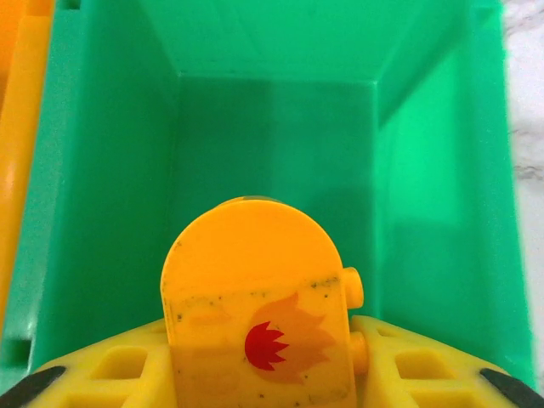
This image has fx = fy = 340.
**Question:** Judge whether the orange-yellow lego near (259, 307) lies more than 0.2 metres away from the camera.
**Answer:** No

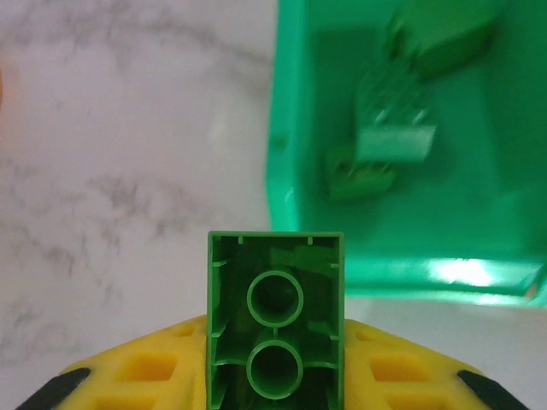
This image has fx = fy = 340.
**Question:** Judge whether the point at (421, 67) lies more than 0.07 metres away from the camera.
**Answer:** Yes

